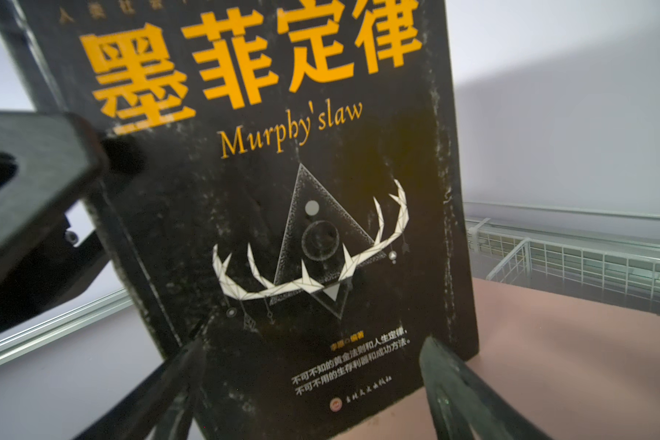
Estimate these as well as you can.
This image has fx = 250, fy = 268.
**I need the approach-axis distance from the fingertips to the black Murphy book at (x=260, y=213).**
2.9 cm.

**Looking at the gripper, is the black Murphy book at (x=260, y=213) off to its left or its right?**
Left.

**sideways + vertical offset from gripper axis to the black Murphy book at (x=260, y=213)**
Left: 1.9 cm, up: 4.2 cm.

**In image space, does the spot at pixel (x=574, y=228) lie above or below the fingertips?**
Above.

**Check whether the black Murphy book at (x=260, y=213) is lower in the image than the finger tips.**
No.

